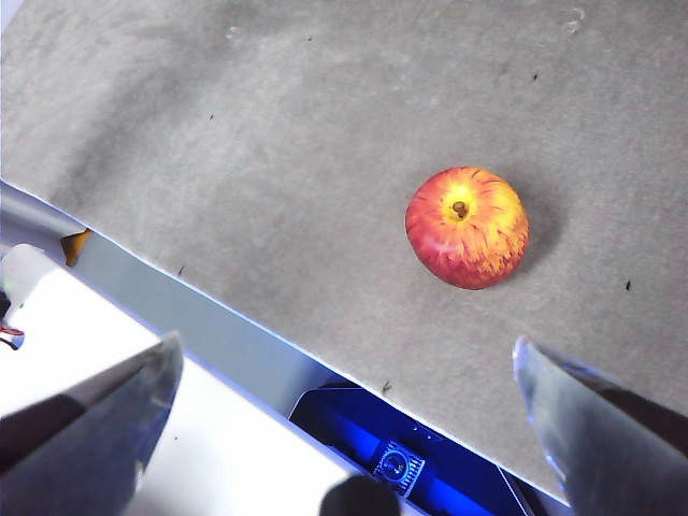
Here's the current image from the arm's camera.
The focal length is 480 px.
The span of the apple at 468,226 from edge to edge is 7.5 centimeters.
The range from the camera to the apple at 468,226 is 27.3 centimeters.
